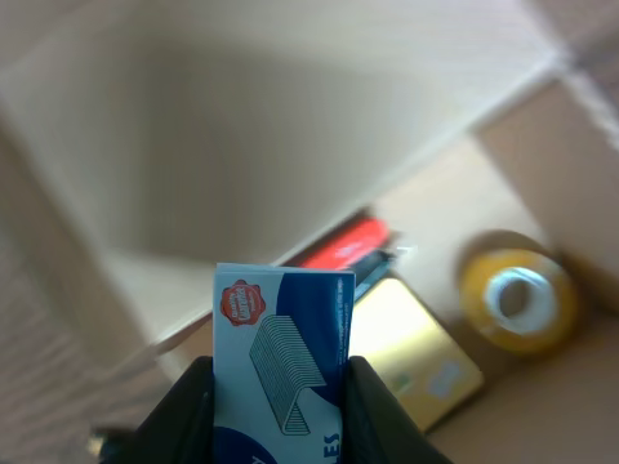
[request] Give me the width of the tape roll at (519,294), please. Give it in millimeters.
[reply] 61
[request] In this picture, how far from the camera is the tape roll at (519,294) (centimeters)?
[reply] 23.4
